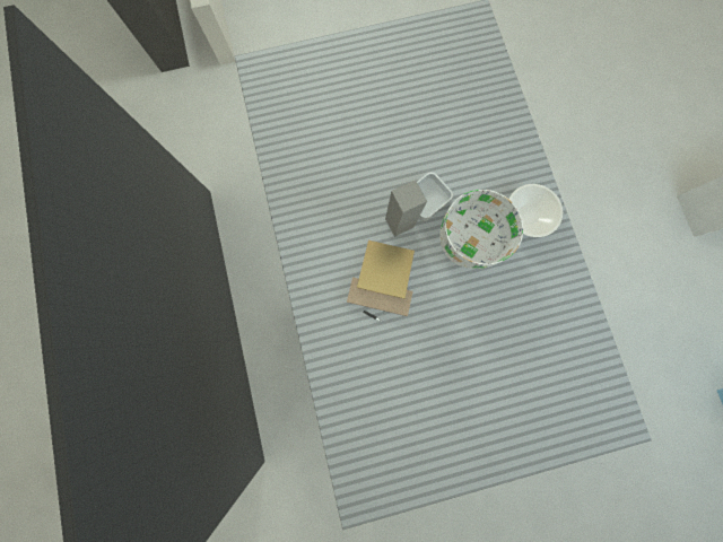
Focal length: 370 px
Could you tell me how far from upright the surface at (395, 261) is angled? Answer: About 82 degrees
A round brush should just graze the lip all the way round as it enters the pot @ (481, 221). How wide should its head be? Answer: About 15.4 centimetres
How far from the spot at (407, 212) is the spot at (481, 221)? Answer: About 24.6 centimetres
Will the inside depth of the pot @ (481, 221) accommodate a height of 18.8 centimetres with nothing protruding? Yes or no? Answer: No
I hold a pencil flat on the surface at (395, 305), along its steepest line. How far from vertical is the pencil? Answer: About 89 degrees
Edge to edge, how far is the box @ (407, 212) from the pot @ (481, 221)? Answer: About 5.2 centimetres
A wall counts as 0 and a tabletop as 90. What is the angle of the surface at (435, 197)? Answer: About 90 degrees
